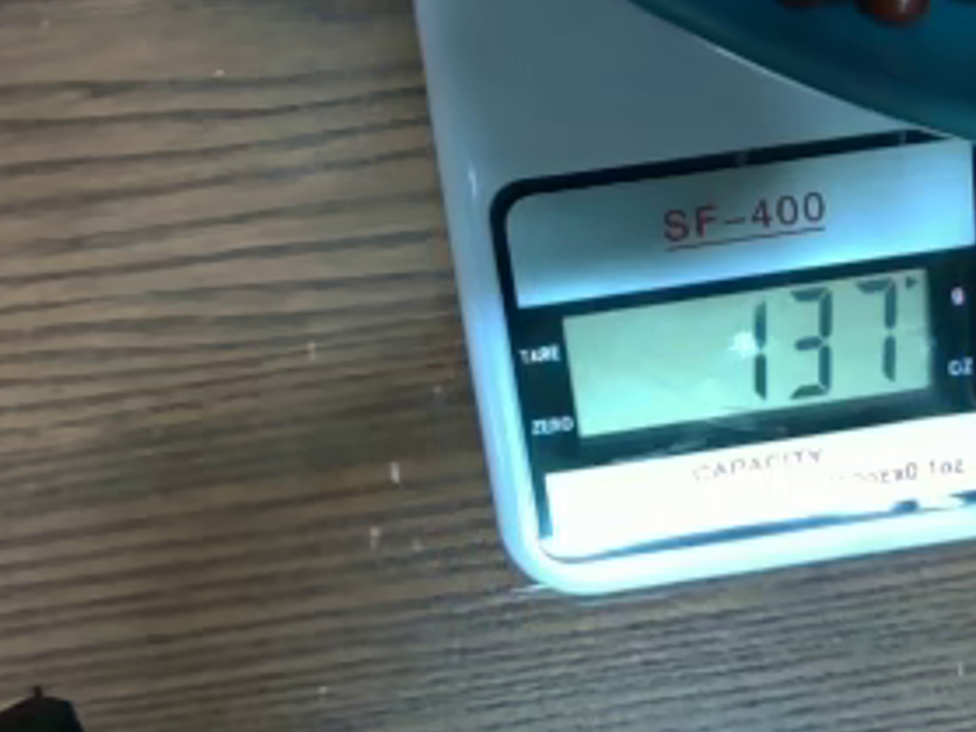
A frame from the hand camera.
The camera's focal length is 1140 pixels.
- A hand reaching in from which edge of the photo is more likely to knock the scale seen at (855, 334), left or right?
- right
- Does the left half of the photo contain less or more of the display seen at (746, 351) than the right half?
- less
- Moving the display the least distance sideways to touch a side border, which border, left or right, would it touch?
- right
